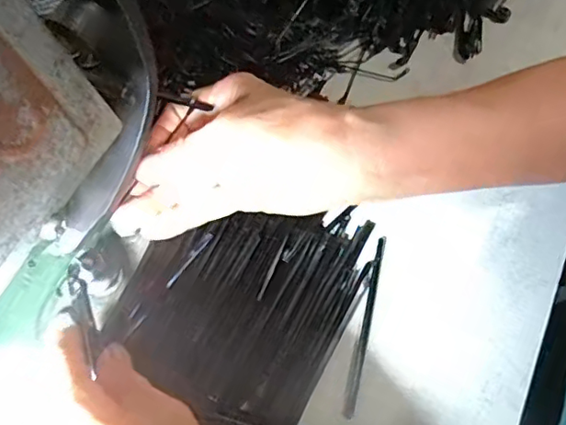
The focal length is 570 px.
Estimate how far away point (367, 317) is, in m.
0.317
